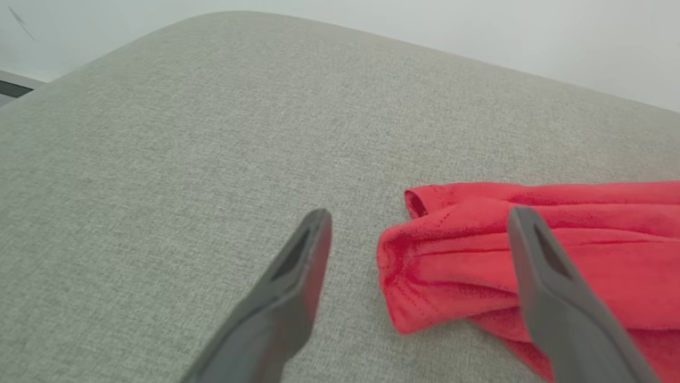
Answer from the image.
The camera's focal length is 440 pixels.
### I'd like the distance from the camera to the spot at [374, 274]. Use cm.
Approximately 19.8 cm.

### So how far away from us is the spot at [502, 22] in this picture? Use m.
Approximately 0.563 m.

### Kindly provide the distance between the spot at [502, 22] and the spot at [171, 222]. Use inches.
Approximately 20.3 in.

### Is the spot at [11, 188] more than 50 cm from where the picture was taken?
No.

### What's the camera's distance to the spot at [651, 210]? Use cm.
Approximately 19.7 cm.

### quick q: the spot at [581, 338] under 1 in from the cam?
No.

